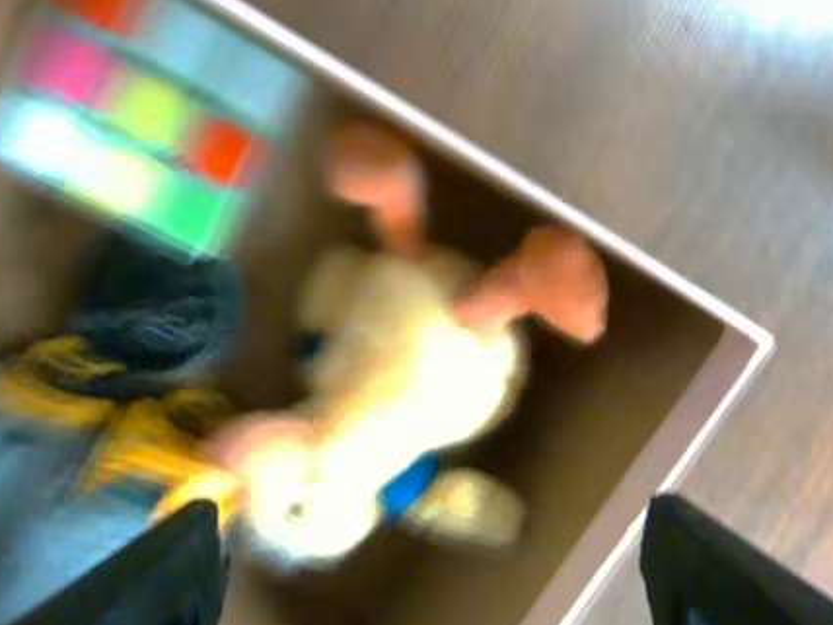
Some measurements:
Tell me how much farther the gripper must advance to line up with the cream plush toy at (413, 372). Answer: Looks like 8.0 cm.
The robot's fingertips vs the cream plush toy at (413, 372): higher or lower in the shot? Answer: The robot's fingertips are lower in the shot.
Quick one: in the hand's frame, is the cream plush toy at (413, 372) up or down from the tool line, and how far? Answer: Shift 2.3 cm down.
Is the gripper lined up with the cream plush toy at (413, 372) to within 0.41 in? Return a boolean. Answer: false
